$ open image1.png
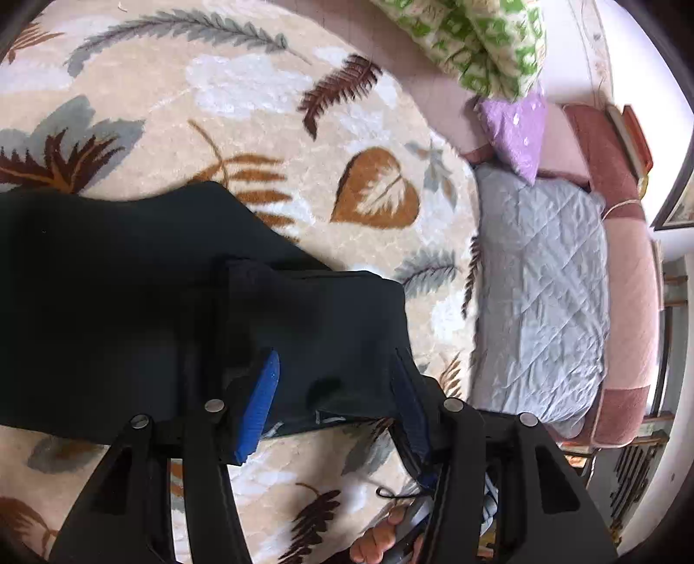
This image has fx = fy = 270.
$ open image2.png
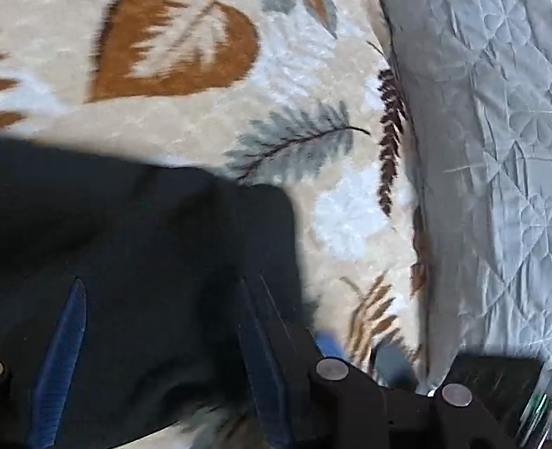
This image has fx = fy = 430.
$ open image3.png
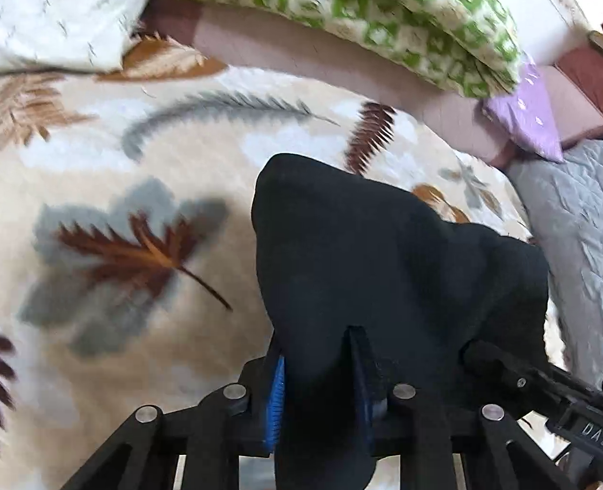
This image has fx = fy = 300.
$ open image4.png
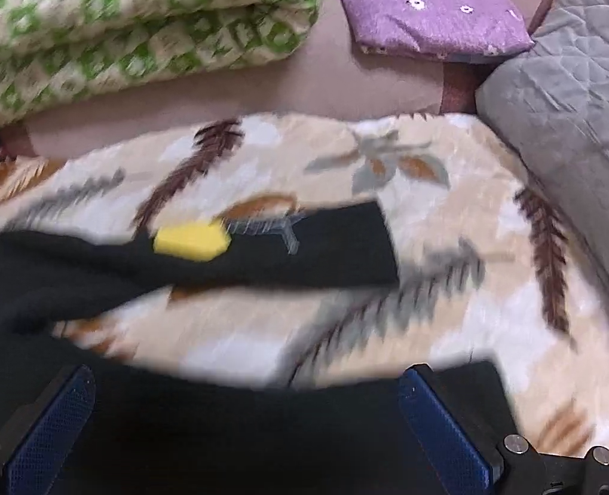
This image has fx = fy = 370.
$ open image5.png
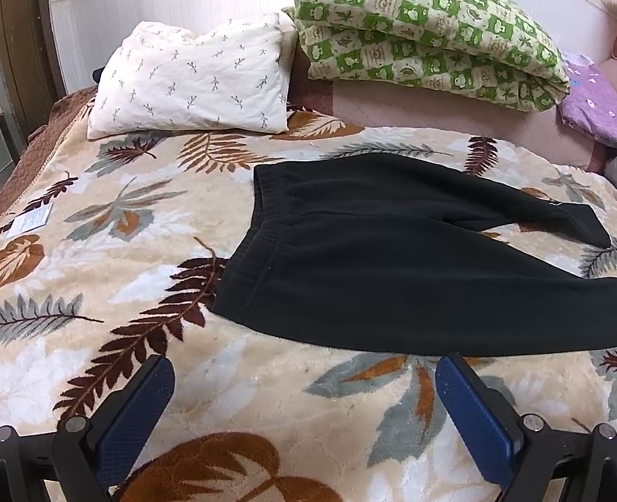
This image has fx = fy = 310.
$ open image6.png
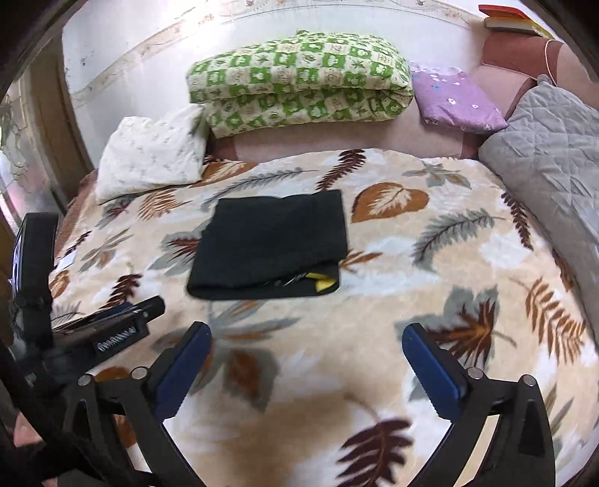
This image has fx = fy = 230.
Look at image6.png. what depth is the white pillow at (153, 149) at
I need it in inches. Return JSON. {"value_in": 17.4}
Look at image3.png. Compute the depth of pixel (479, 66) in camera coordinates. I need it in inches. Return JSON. {"value_in": 12.4}
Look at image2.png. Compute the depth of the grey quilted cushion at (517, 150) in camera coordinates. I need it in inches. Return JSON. {"value_in": 18.2}
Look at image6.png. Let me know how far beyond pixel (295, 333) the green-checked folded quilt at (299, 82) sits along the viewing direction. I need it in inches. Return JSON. {"value_in": 5.0}
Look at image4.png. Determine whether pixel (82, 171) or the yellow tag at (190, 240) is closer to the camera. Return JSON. {"value": "yellow tag at (190, 240)"}
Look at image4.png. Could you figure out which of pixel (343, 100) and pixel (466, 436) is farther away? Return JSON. {"value": "pixel (343, 100)"}
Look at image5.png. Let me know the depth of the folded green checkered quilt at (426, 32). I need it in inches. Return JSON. {"value_in": 14.2}
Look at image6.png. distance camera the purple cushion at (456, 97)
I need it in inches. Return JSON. {"value_in": 15.9}
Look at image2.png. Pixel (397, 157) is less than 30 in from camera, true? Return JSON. {"value": true}
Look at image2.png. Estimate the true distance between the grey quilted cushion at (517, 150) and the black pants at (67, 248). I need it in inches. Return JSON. {"value_in": 19.3}
